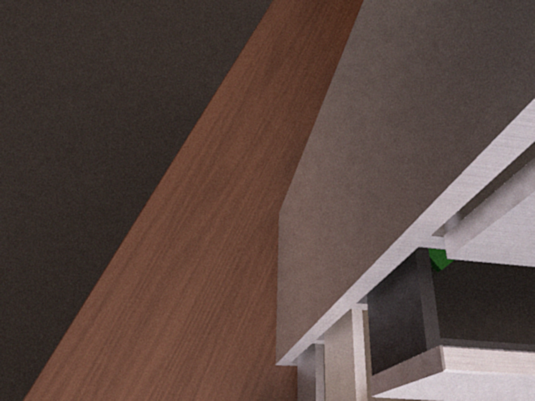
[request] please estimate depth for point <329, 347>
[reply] about 43.0 centimetres
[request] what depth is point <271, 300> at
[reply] about 59.5 centimetres
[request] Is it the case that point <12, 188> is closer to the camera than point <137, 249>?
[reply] nope
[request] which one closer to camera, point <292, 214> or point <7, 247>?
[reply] point <292, 214>
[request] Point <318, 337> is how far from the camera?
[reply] about 45.0 centimetres
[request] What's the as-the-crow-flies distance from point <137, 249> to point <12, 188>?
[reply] about 103.2 centimetres
